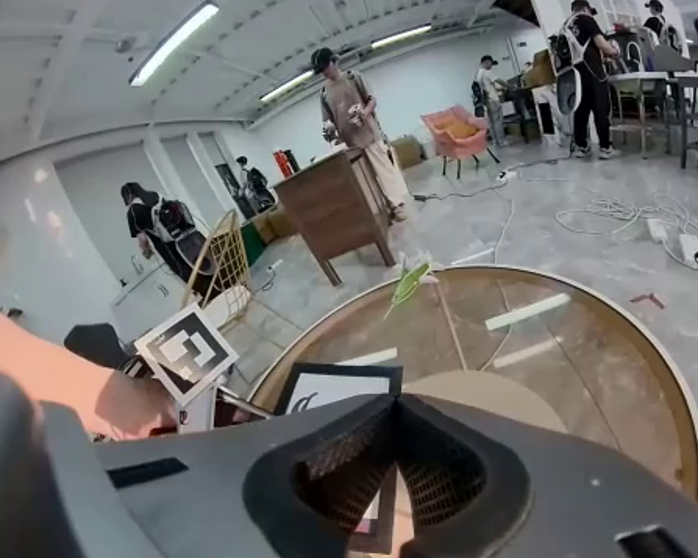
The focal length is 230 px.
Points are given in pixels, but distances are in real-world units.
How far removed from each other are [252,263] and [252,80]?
133.66 inches

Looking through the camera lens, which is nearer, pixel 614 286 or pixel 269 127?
pixel 614 286

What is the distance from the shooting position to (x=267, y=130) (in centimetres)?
519.2

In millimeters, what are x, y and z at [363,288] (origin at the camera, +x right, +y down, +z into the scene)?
(83, 56, 1423)

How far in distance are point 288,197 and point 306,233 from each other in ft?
0.778

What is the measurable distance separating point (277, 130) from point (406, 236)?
5172mm

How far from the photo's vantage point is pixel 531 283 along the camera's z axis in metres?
0.295

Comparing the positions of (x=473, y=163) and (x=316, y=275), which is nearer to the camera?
(x=316, y=275)

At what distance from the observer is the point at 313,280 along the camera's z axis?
189.0cm

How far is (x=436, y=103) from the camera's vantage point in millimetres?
4093

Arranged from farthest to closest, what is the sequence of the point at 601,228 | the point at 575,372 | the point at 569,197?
the point at 569,197 → the point at 601,228 → the point at 575,372

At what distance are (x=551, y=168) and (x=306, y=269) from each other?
2.501 metres

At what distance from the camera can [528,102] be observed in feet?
7.893

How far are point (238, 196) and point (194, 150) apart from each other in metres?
1.218

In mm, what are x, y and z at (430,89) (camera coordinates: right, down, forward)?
(1526, -3992, 3965)

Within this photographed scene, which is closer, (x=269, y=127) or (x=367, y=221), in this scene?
(x=367, y=221)

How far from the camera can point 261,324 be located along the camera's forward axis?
5.549 feet

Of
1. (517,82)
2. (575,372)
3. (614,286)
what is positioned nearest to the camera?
(575,372)

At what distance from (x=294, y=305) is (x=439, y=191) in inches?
72.91

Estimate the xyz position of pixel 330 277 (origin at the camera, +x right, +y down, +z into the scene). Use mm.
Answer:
(-124, -10, 1564)

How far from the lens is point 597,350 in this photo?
18.0 cm

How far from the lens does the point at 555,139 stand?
1968 mm

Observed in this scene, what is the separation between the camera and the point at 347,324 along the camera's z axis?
49.9cm
